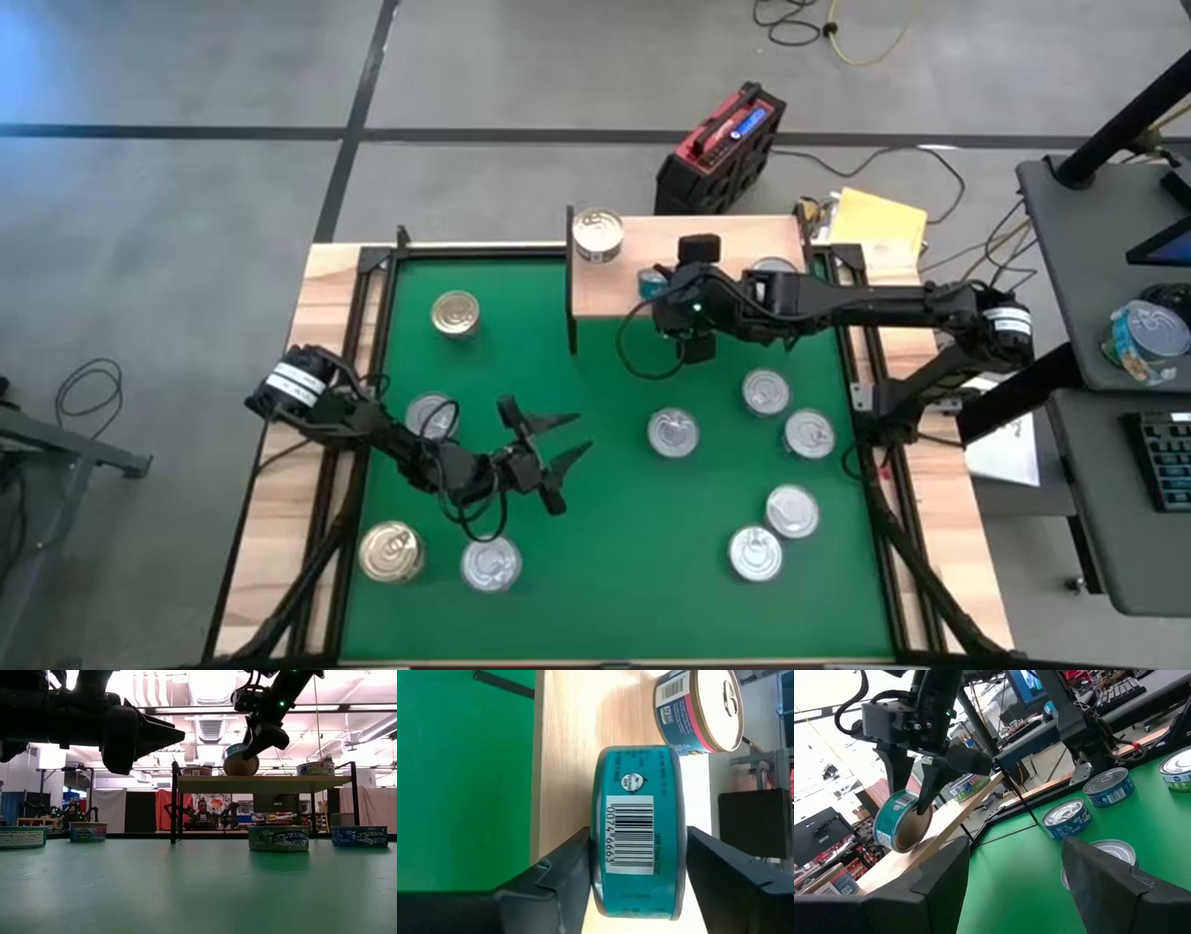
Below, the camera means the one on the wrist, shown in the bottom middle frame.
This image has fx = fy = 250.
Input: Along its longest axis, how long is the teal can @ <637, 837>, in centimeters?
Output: I'd guess 6.8 centimeters.
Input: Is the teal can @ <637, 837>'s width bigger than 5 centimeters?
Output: no
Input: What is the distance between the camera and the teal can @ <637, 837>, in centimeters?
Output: It's roughly 9.1 centimeters from the lens.
